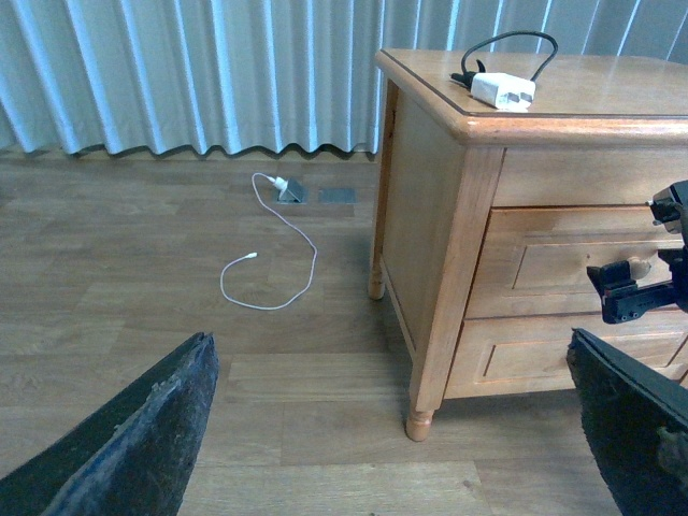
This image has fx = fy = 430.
<question>The gripper must shift which way to line up with the charger, left or right? Tell me briefly.</question>
<answer>The answer is right.</answer>
<question>To point my fingers straight at the charger, up or down in my image? Tell me briefly.</question>
<answer>Up, in the camera frame.</answer>
<question>How far does the TCP still need to travel forward to reach the level of the charger? Tell me briefly.</question>
<answer>Roughly 0.325 m ahead of the tips.</answer>
